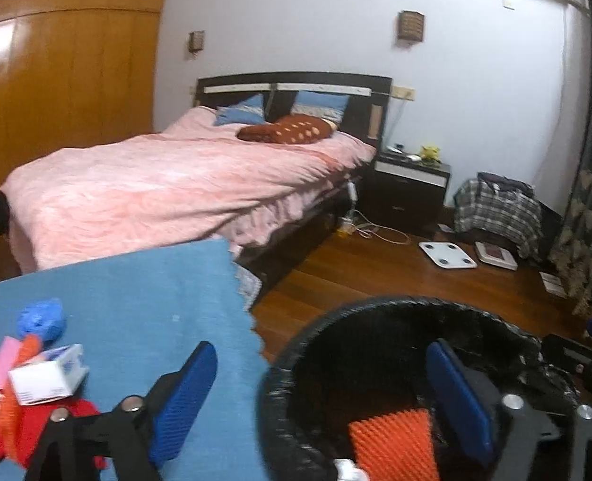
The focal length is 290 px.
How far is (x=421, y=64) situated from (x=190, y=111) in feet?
6.477

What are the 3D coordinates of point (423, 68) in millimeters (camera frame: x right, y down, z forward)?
(871, -1256, 1666)

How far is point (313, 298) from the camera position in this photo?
3.837 feet

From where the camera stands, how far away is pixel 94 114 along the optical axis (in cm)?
235.5

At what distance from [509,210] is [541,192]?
40.7 centimetres

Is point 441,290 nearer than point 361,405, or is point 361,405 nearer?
point 361,405

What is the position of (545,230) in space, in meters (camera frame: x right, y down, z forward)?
(1.661, -0.105, 1.409)

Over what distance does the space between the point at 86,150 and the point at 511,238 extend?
2.817 metres

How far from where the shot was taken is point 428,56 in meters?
1.612

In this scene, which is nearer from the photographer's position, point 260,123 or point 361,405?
point 361,405

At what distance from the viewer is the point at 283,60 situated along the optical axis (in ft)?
6.995

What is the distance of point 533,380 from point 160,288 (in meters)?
0.502

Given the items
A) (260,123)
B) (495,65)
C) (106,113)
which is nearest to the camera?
(495,65)

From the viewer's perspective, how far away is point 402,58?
5.599 feet

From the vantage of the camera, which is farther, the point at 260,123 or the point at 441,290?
the point at 260,123

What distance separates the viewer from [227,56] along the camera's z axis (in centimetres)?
236.1

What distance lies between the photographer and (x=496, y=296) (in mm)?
1192

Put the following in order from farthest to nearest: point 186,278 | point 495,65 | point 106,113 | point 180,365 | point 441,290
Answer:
point 106,113
point 495,65
point 441,290
point 186,278
point 180,365

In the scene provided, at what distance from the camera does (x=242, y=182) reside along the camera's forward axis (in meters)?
0.940

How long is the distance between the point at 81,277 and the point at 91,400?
0.254 m

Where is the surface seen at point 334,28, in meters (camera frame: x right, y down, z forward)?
(0.257, -1.691, 1.829)

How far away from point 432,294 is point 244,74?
236.1 centimetres

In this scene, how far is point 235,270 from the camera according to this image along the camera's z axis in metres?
0.441
